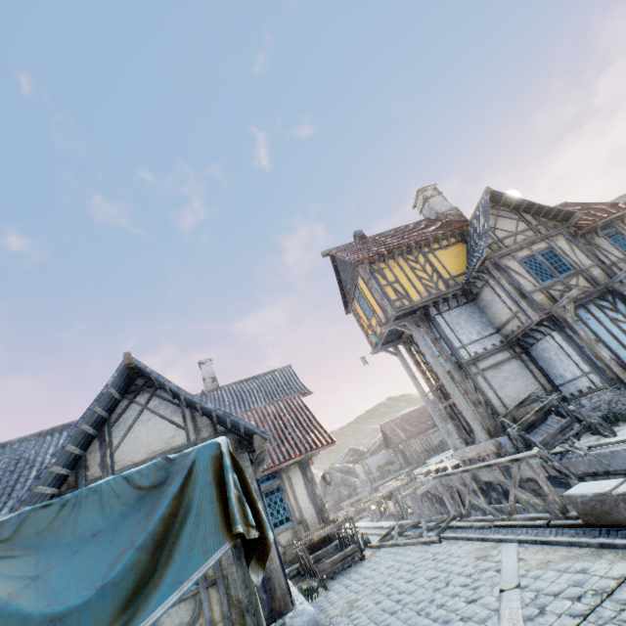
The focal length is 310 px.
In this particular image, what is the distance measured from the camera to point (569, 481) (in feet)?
30.6

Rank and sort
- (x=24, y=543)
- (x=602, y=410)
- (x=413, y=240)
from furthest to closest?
(x=413, y=240) > (x=602, y=410) > (x=24, y=543)

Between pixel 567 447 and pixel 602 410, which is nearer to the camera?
pixel 567 447

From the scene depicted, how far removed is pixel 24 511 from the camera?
3.52 m

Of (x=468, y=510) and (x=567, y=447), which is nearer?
(x=468, y=510)

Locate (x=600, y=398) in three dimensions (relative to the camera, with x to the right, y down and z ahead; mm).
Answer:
(10017, 2986, 10922)

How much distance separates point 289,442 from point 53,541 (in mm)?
9820

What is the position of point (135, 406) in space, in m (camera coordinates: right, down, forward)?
(-4.36, 2.30, 7.69)

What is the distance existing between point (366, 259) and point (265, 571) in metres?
12.0

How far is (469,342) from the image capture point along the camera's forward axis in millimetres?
13688

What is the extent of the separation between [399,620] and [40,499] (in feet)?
22.4

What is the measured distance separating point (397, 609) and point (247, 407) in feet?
46.8

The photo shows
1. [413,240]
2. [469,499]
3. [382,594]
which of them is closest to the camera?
[382,594]

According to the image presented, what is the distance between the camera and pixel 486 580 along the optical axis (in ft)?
15.2

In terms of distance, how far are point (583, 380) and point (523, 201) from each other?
779cm

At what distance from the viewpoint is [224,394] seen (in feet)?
65.0

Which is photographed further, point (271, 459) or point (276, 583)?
point (271, 459)

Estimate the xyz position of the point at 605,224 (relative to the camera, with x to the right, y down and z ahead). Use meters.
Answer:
(14.02, -4.24, 14.98)

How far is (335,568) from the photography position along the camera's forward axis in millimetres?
8508

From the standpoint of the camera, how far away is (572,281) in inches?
487

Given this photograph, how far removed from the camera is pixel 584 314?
11.9 metres

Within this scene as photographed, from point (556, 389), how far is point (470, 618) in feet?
38.7

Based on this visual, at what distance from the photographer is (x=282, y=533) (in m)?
10.8
